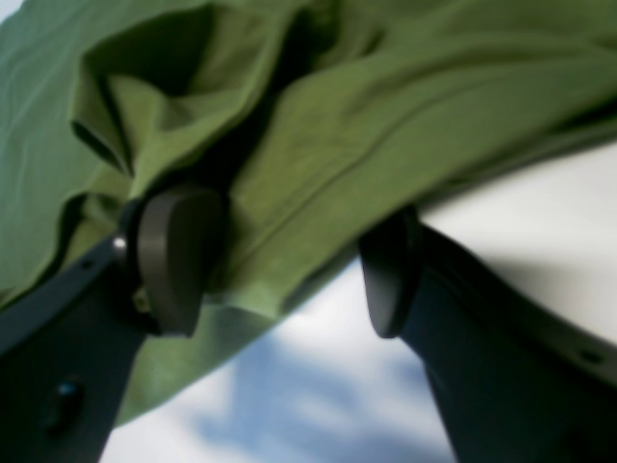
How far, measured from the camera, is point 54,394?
59mm

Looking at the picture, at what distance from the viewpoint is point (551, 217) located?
10.7 cm

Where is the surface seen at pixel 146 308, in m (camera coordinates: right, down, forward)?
(-0.040, 0.019, 0.083)

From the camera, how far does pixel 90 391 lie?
2.68 inches

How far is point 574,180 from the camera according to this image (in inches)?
4.15

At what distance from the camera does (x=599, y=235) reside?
0.102 metres

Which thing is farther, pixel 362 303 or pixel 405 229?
pixel 362 303

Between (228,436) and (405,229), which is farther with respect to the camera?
(228,436)

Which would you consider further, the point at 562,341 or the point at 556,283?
the point at 556,283

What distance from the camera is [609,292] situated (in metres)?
0.099

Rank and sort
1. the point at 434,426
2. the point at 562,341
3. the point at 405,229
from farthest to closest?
the point at 434,426, the point at 405,229, the point at 562,341

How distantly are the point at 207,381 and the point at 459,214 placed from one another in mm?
121

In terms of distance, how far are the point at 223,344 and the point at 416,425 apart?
0.250ft

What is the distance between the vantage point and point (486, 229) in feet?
0.372

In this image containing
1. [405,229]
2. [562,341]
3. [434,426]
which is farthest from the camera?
[434,426]

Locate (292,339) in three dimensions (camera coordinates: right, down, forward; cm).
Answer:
(-0.7, 4.4, 14.2)

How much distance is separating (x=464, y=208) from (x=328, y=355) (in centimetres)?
7.1

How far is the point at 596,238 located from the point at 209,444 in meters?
0.164

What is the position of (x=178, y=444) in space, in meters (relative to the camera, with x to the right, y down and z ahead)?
(-0.063, 0.102, 0.164)

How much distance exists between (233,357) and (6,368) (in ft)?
0.336

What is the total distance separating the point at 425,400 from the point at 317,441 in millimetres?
44

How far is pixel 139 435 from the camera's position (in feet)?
0.573

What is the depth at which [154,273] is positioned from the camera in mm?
78
